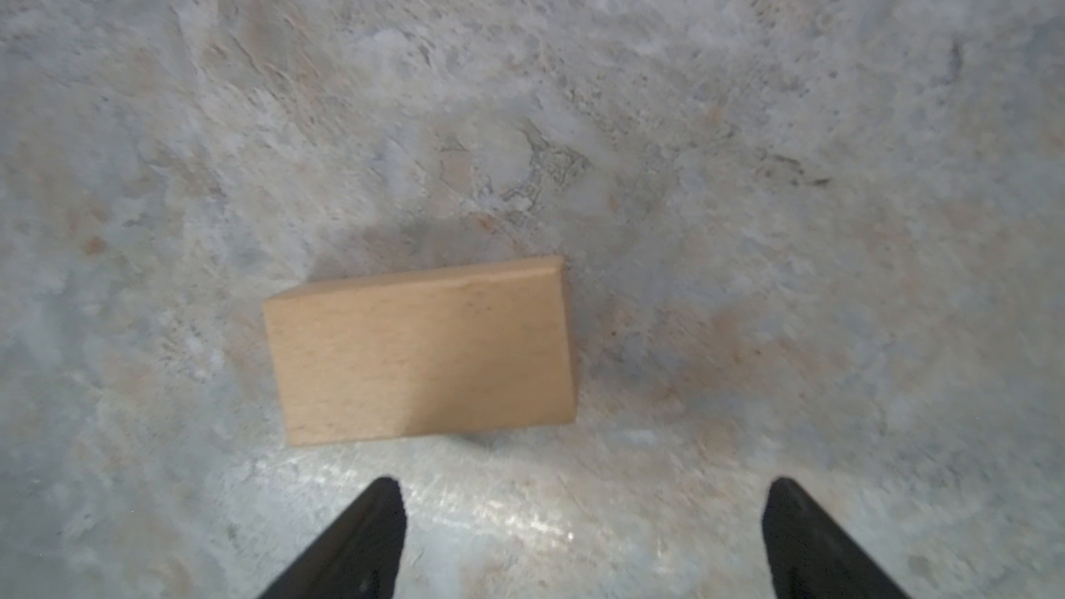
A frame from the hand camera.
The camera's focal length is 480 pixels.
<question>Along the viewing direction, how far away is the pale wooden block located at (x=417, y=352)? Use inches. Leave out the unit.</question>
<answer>3.7</answer>
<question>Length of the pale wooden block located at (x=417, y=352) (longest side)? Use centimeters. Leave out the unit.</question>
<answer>6.0</answer>
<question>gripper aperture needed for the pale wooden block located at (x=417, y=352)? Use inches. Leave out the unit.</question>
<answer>1.2</answer>
